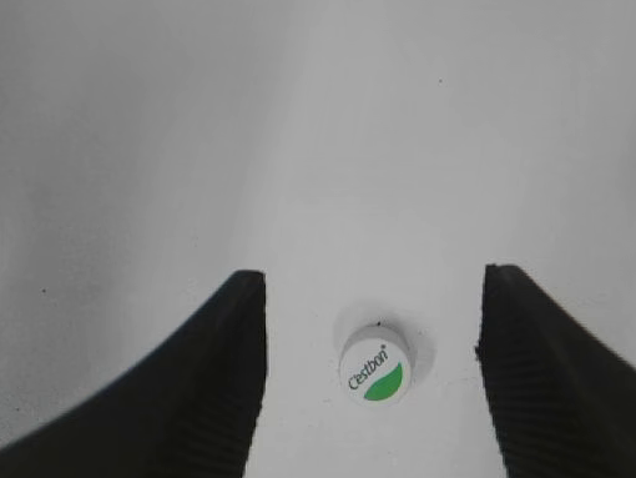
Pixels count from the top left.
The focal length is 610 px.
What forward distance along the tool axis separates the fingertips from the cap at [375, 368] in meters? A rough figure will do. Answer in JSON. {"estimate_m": 0.10}
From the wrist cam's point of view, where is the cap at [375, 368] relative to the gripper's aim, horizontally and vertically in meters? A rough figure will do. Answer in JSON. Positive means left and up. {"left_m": 0.00, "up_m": -0.10}
